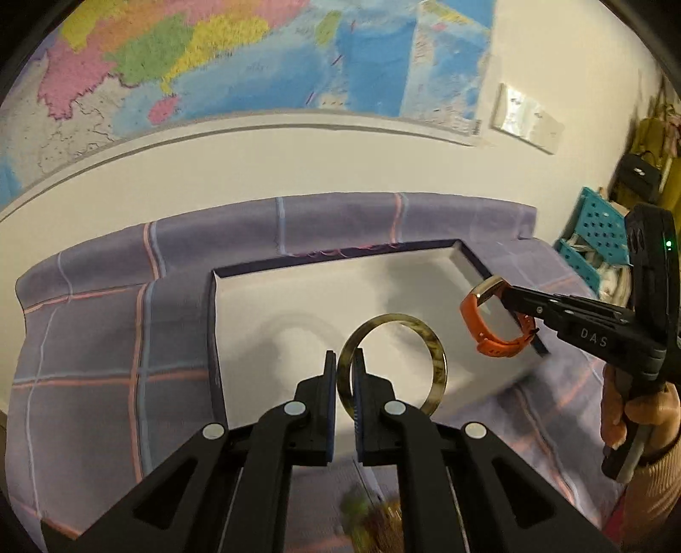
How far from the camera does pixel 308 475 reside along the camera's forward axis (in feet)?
0.484

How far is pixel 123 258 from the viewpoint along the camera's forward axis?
24.3 centimetres

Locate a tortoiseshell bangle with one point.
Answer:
(439,362)

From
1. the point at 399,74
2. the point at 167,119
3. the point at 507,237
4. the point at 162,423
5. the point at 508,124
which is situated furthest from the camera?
the point at 507,237

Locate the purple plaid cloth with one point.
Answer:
(107,340)

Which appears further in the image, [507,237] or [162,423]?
[507,237]

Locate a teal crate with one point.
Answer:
[596,238]

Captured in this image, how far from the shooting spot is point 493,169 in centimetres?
38.1

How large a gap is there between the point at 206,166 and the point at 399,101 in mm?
246

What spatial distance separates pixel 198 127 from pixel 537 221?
77.0 cm

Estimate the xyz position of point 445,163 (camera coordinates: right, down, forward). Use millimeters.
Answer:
(162, -204, 346)

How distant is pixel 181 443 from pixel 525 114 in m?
0.646

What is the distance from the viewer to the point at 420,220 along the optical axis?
1.244ft

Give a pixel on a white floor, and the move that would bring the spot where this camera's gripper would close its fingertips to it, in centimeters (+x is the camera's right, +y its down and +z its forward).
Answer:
(298, 306), offset (-4.1, -2.2, 11.6)

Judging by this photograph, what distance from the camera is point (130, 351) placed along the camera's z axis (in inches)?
7.13

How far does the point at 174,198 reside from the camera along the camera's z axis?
0.831 feet

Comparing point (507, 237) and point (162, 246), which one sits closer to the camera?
point (162, 246)

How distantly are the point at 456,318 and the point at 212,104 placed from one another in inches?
13.73

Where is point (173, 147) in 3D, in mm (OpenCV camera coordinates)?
(-185, -162, 211)

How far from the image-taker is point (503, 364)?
0.740 ft

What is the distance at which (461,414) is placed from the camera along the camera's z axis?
0.188m
